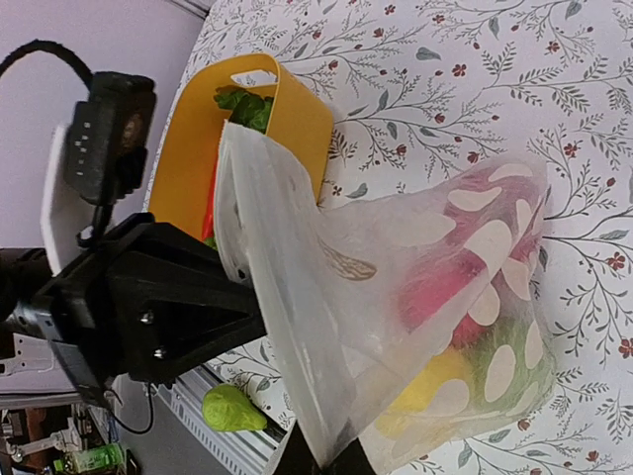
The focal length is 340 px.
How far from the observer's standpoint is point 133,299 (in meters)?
0.125

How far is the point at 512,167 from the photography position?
25.5 centimetres

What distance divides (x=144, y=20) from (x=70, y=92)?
24.2cm

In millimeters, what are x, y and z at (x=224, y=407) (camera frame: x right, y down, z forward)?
(-121, 221, 387)

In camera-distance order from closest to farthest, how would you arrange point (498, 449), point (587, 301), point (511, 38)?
1. point (587, 301)
2. point (498, 449)
3. point (511, 38)

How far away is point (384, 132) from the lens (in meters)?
0.354

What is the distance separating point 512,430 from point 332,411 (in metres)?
0.273

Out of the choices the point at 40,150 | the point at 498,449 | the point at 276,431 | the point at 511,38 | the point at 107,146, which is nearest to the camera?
the point at 107,146

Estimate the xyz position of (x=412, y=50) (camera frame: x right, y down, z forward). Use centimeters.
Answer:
(11.0, -21.4, 34.0)

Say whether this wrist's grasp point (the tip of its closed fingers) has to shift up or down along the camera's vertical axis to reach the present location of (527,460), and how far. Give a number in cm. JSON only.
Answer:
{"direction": "down", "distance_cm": 15.6}

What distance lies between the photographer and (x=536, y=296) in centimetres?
24.7

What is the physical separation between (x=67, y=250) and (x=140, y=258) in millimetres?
43

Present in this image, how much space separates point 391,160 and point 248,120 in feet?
0.721

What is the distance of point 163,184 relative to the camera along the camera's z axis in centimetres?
42.5

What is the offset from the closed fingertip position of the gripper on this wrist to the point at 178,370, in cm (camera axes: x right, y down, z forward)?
(-6.9, 1.3, 5.2)

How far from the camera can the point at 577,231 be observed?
0.231 metres

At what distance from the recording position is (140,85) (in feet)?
0.383

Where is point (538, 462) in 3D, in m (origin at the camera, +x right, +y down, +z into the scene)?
(0.204, 0.209, 0.216)

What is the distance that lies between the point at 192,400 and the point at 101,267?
1.622 ft

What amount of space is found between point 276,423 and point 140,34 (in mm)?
822

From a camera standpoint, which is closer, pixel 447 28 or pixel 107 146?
pixel 107 146

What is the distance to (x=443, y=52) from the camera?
0.317m

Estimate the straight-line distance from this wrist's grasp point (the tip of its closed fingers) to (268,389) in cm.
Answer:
36.1

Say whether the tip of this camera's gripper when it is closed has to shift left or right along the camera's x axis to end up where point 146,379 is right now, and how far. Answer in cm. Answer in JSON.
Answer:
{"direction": "left", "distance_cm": 8.7}

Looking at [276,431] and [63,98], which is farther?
[63,98]

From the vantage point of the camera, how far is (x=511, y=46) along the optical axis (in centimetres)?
27.1
